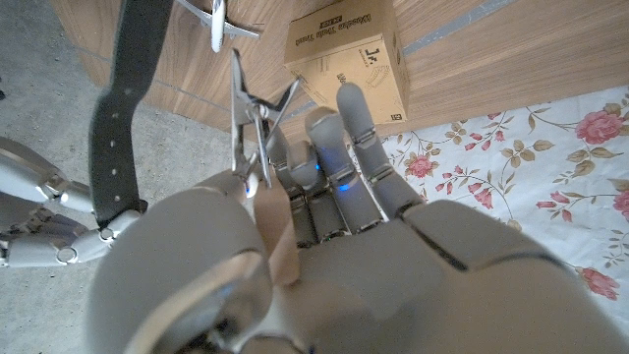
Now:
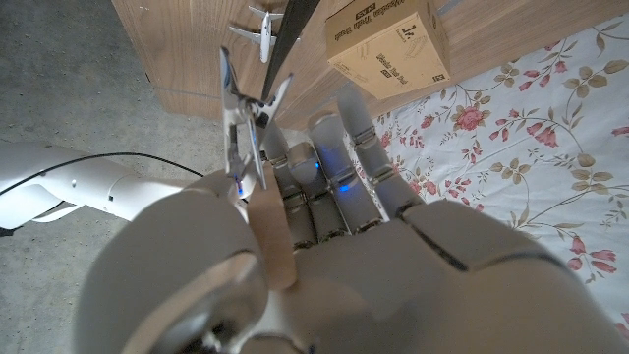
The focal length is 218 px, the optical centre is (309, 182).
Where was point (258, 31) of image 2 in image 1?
[209, 11]
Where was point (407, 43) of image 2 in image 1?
[369, 69]
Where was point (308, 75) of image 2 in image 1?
[268, 83]
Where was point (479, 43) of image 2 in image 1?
[435, 95]
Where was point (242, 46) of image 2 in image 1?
[190, 25]
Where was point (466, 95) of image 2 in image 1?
[419, 144]
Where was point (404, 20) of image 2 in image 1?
[368, 39]
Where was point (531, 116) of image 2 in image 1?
[472, 175]
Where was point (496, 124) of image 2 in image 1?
[443, 177]
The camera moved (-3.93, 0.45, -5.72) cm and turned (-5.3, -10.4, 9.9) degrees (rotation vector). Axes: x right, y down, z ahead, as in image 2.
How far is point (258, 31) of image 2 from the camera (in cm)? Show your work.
Match in image 1: (209, 11)
Lens distortion: small, but non-square pixels can throw off triangulation
Depth by eye ≈ 39.5 cm
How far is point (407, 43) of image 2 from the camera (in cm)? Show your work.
Match in image 1: (369, 69)
Lens distortion: small, but non-square pixels can throw off triangulation
Depth by eye ≈ 32.2 cm
